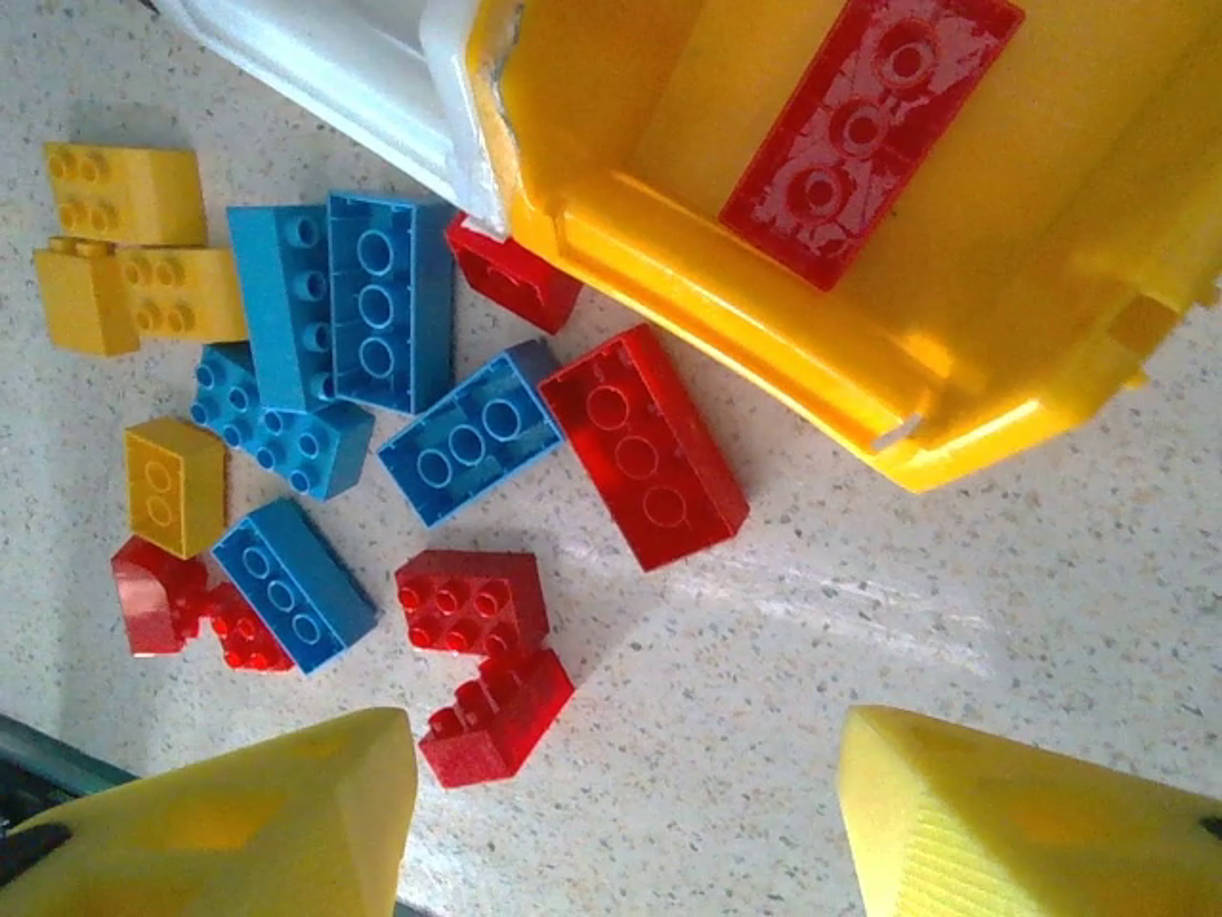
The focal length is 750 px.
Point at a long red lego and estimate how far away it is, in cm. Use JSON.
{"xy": [869, 125], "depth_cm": 15.8}
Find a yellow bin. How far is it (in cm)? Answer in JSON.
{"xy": [726, 287], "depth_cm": 16.6}
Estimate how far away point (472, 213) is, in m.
0.19
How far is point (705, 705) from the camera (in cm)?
25.7
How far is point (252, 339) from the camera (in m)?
0.24
